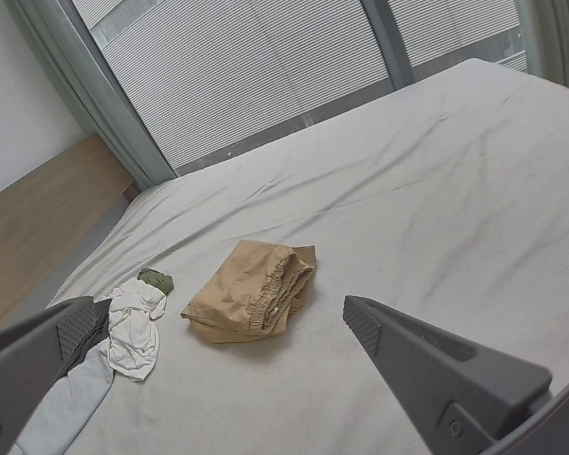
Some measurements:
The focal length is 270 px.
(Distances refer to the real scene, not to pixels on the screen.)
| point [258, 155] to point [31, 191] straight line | 106.5 centimetres |
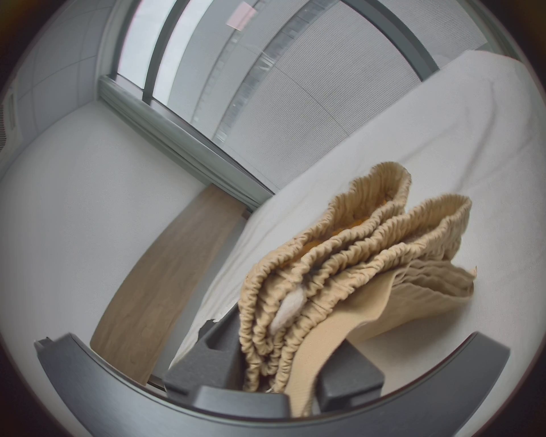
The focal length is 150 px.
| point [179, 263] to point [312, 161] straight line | 109.7 centimetres |
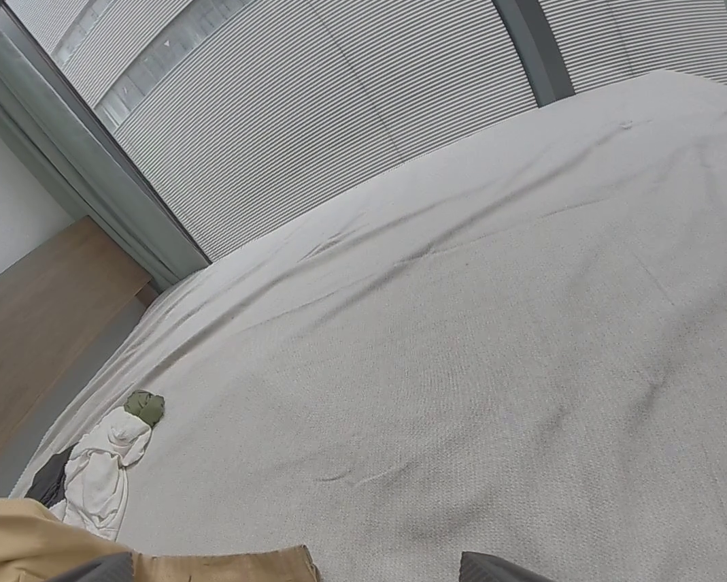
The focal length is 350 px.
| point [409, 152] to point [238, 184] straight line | 60.4 centimetres |
